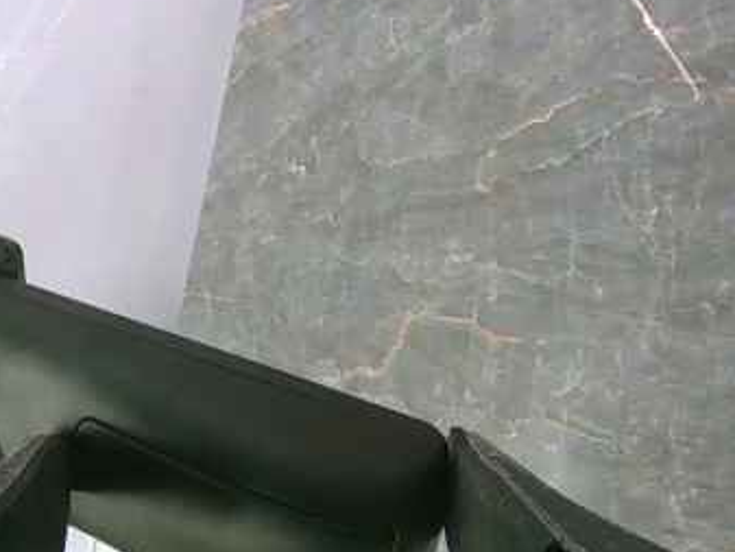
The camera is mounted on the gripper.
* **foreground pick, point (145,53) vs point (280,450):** point (280,450)
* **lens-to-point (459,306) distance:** 410 millimeters
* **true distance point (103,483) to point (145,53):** 580 millimeters
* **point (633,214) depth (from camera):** 339 millimeters
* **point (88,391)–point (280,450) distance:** 34 millimeters
